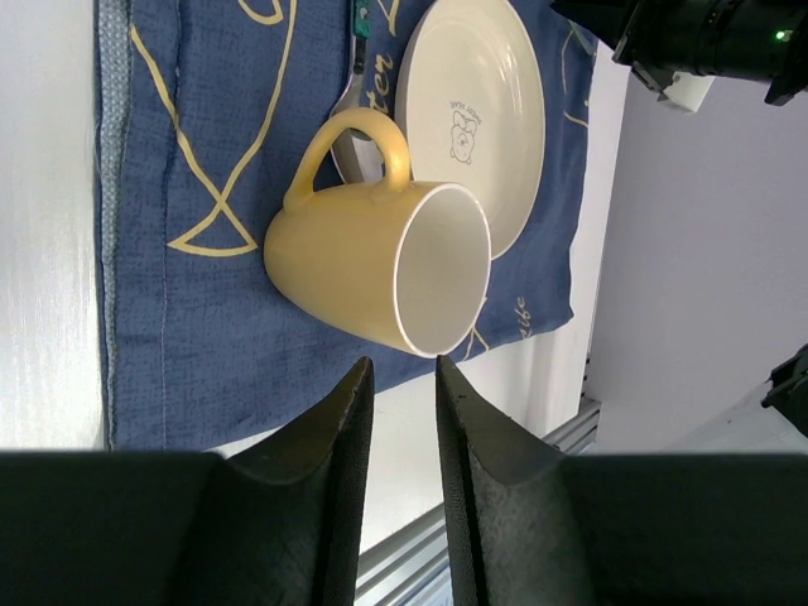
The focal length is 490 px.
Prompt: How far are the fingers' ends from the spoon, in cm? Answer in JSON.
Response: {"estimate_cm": 17.3}

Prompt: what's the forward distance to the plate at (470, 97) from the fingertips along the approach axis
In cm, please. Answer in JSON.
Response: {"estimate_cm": 29.0}

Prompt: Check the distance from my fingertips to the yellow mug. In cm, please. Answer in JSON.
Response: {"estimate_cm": 6.4}

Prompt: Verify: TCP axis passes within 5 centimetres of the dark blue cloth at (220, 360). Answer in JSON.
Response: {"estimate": false}

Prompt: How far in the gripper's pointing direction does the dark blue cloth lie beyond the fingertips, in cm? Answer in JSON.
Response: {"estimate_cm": 5.6}

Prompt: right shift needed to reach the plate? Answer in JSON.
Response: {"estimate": true}

